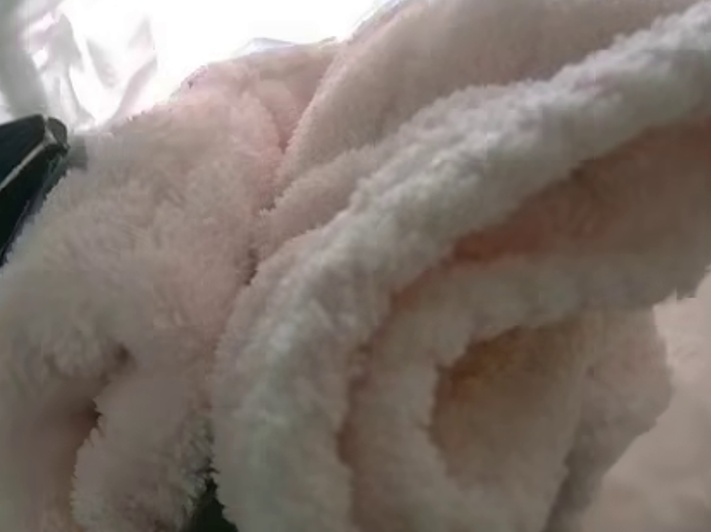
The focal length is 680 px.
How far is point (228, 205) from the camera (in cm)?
7.4
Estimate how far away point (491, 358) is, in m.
0.061
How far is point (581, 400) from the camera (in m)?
0.064
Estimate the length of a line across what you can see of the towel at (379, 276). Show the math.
Physical size ≈ 6.8 cm
Edges: (127, 120), (636, 436)
Apparent size = √((636 − 127)² + (436 − 120)²) = 599 px
